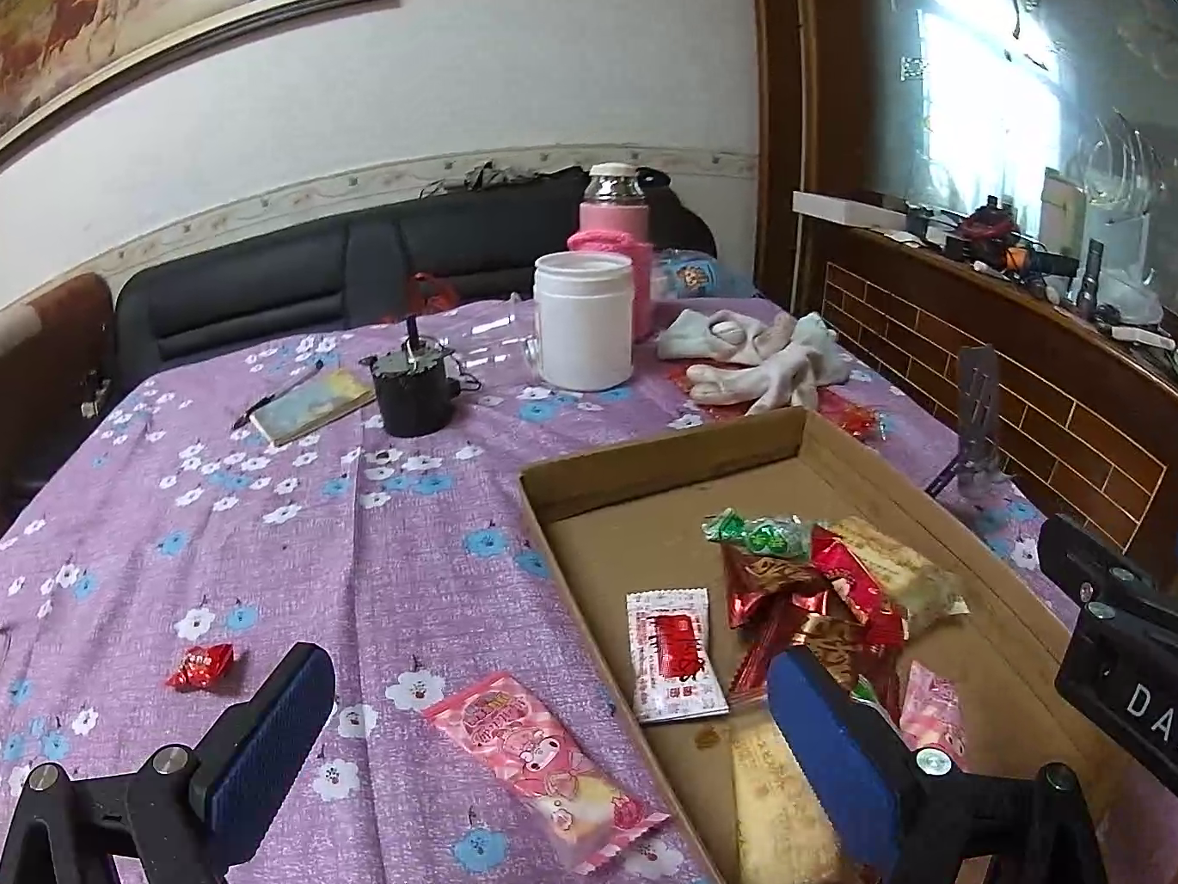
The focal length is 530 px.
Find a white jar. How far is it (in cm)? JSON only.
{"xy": [583, 320], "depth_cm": 40.8}
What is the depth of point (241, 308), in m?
1.253
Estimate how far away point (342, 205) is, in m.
1.374
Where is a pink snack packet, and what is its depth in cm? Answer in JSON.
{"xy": [542, 765], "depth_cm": 17.1}
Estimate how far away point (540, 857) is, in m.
0.157
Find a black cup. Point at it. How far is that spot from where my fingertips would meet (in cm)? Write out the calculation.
Where the fingertips would meet: at (550, 630), depth ≈ 13.1 cm
Black cup: at (414, 391), depth ≈ 38.1 cm
Forward = object depth − fingertip depth = 38.1 − 13.1 = 25.0 cm
Right of the fingertips ≈ -10.2 cm
Down from the fingertips ≈ -11.1 cm
Straight-line distance = √(forward² + right² + down²) = √(25.0² + (-10.2)² + (-11.1)²) = 29.2 cm
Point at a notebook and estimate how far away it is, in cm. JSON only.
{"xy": [315, 408], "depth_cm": 44.0}
